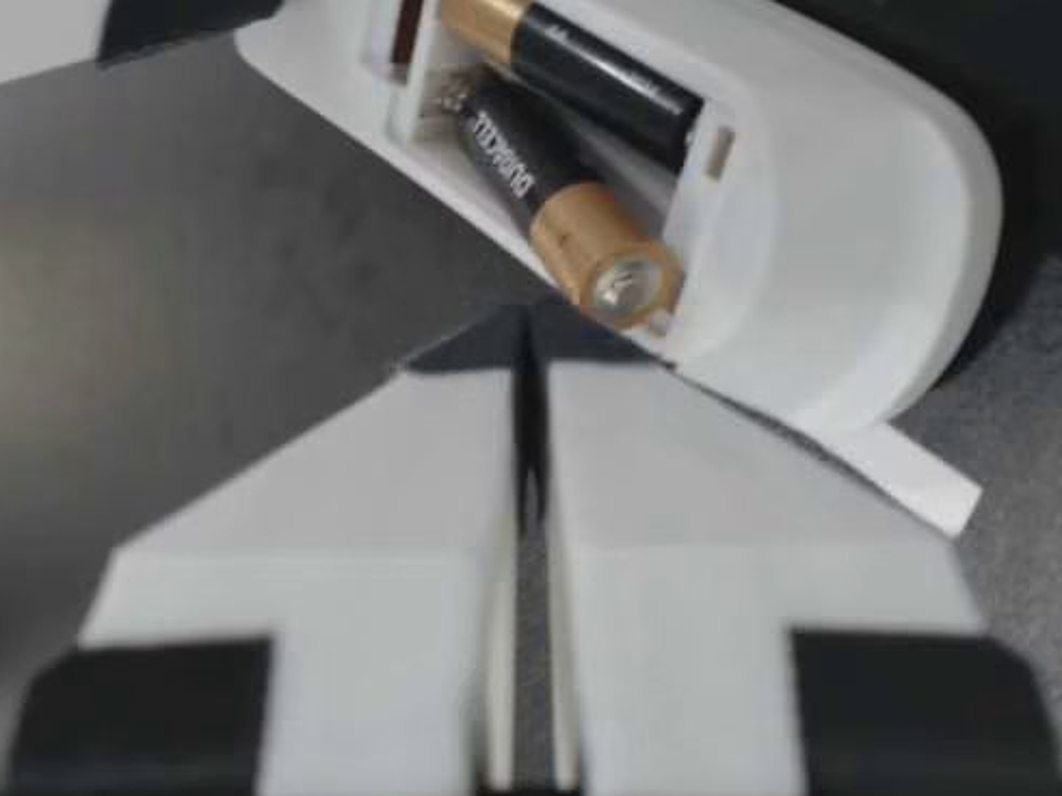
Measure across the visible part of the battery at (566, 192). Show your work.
Physical size ≈ 1.3 cm
Opposite edges: (521, 230), (594, 170)
Size in the image = √((594 - 521)² + (230 - 170)²) = 94 px
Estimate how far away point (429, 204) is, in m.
0.245
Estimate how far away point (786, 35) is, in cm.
16.8
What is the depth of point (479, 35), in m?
0.195
